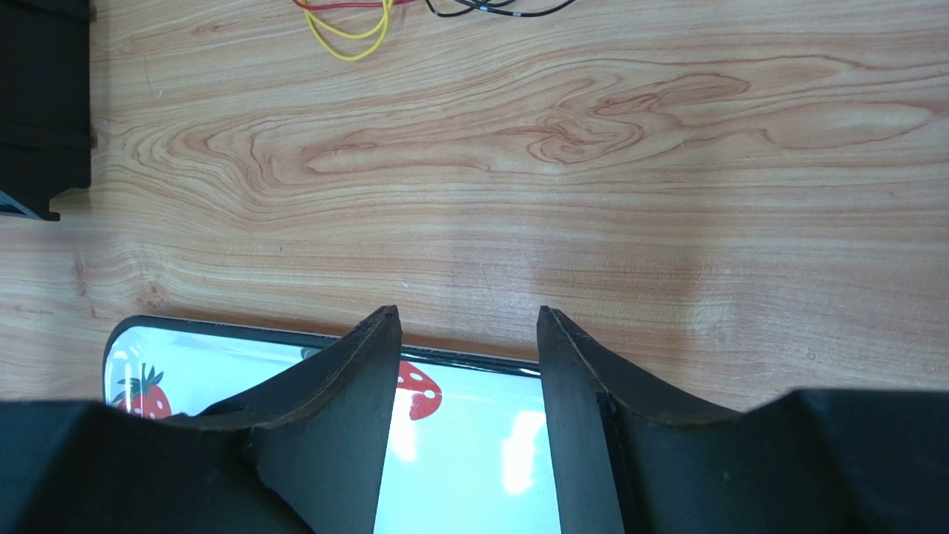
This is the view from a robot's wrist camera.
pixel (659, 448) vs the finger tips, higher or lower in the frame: lower
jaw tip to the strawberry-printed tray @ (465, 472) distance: 4.1 inches
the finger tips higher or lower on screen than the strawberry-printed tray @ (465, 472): higher
